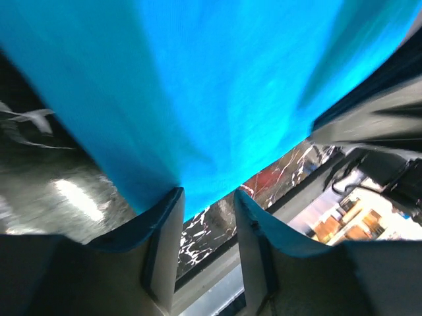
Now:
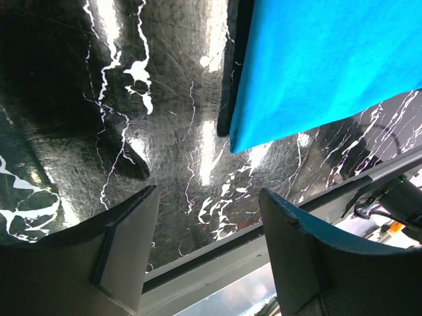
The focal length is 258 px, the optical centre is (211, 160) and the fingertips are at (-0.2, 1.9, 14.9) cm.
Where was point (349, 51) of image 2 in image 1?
[240, 137]
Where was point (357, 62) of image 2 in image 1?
[254, 138]
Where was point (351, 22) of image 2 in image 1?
[229, 122]
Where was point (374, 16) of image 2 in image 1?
[253, 108]
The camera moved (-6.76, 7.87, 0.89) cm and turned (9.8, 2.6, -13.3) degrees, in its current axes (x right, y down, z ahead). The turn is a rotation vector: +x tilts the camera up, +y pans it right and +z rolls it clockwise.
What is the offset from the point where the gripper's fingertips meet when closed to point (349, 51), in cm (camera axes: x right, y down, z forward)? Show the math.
Match in image 1: (240, 137)
Lens distortion: small
Without the rotation = (240, 137) rotated by (-9.8, -2.6, 13.3) degrees = (228, 187)
Disparity in y = 187 − 51 = 136 px
Pixels from centre = 187 − 160 = 27 px
Depth = (focal length × move down − pixels from centre × move ahead) / disparity = (258 × 7.87 − 27 × 0.89) / 136 = (2030.46 − 24.03) / 136 = 2006.43 / 136 = 14.8 cm
Right of the camera ≈ 8.0 cm
Down from the camera ≈ -6.4 cm
Offset = (right, down, depth) − fingertips = (8.0, -6.4, 14.8) − (-0.2, 1.9, 14.9) = (8.2, -8.3, -0.1) cm
Between the fingers? no
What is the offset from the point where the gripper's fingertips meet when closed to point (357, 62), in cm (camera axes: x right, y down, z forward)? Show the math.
Match in image 1: (254, 138)
Lens distortion: small
Without the rotation = (254, 138) rotated by (-9.8, -2.6, 13.3) degrees = (241, 191)
Disparity in y = 191 − 62 = 129 px
Pixels from centre = 191 − 160 = 31 px
Depth = (focal length × move down − pixels from centre × move ahead) / disparity = (258 × 7.87 − 31 × 0.89) / 129 = (2030.46 − 27.59) / 129 = 2002.87 / 129 = 15.5 cm
Right of the camera ≈ 8.9 cm
Down from the camera ≈ -6.0 cm
Offset = (right, down, depth) − fingertips = (8.9, -6.0, 15.5) − (-0.2, 1.9, 14.9) = (9.1, -7.9, 0.6) cm
Between the fingers? no
